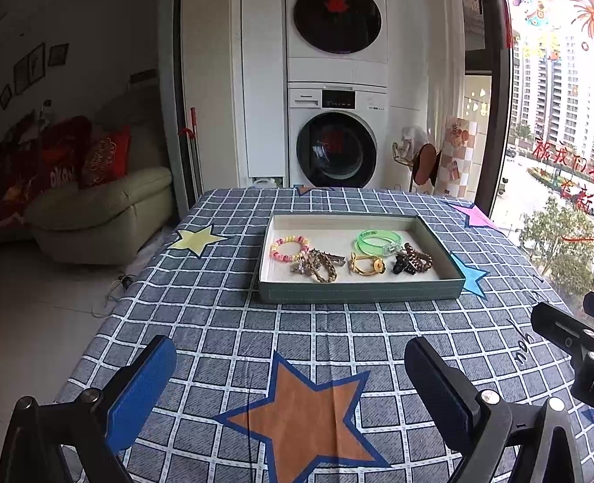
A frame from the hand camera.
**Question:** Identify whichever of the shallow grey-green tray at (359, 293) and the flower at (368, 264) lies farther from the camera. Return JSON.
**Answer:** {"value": "flower"}

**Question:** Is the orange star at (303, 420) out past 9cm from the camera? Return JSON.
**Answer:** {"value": true}

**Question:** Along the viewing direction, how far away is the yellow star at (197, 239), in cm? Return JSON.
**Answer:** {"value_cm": 50.2}

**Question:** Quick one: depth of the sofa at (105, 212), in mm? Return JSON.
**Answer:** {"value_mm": 1018}

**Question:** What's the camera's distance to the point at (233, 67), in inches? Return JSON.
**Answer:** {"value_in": 45.4}

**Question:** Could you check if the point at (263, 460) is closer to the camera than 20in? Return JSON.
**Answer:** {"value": true}

